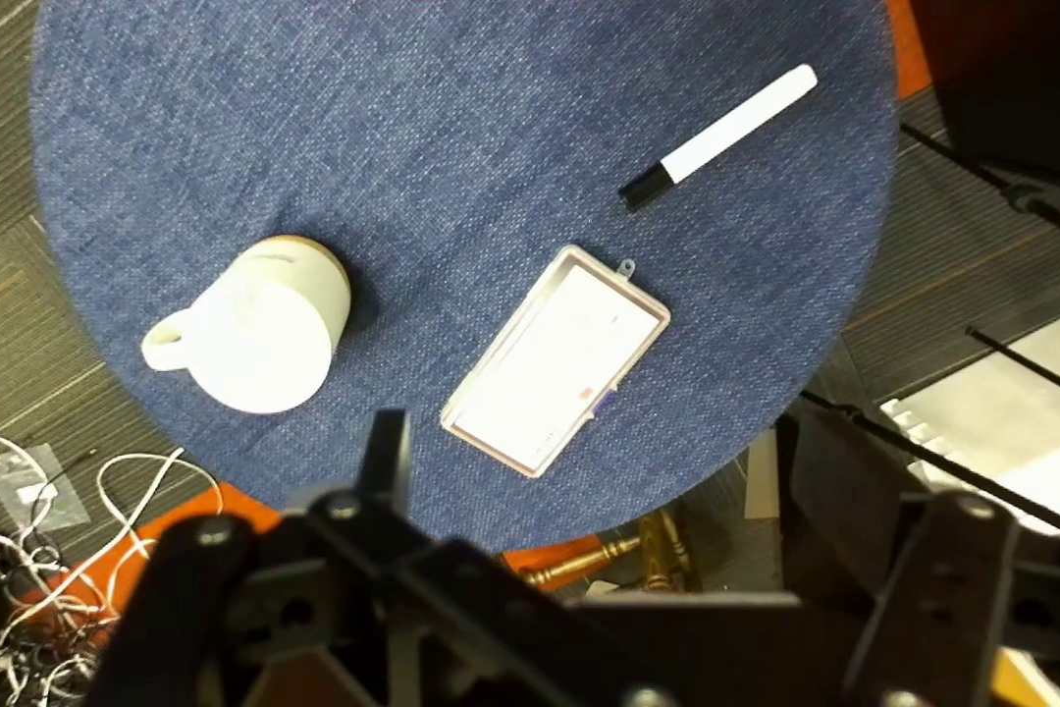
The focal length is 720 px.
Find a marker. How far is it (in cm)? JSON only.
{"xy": [784, 91], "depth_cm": 46.1}
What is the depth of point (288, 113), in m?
0.481
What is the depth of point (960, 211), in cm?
116.9
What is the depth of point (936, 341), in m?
1.262
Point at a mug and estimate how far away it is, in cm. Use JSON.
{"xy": [251, 337], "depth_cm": 42.4}
